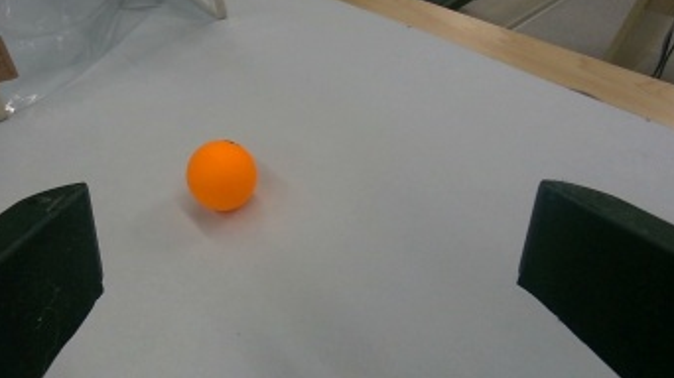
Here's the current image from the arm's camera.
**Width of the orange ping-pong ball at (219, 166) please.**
~3.9cm.

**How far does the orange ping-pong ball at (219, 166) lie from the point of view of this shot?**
~23.0cm.

